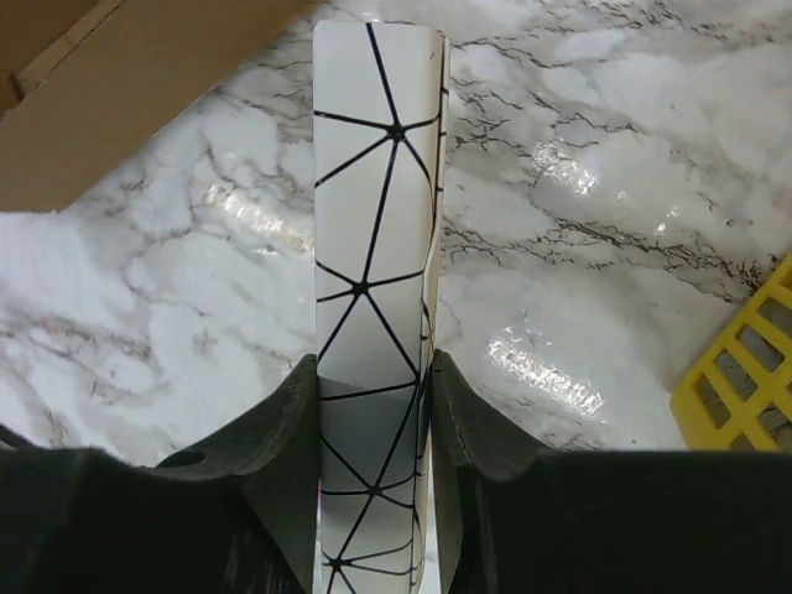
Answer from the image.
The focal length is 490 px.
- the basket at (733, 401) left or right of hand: Right
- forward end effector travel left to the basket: 9 millimeters
